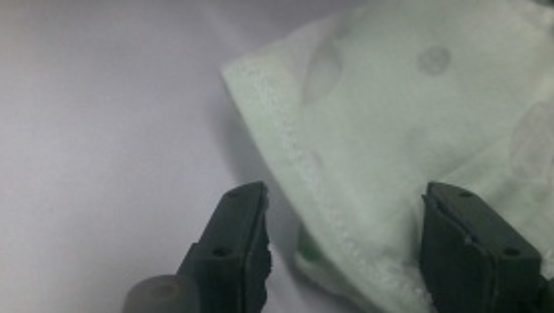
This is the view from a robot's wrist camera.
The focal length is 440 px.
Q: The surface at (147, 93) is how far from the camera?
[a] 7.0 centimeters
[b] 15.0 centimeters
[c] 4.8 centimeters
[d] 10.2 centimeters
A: b
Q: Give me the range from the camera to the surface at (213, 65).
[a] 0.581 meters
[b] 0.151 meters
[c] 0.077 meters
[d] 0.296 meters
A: b
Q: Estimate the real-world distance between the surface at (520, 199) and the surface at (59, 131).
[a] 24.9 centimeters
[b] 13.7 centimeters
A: b
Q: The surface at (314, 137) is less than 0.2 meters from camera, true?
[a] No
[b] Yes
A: b
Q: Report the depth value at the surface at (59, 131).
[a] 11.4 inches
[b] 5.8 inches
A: b
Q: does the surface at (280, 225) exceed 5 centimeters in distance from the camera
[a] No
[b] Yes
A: b
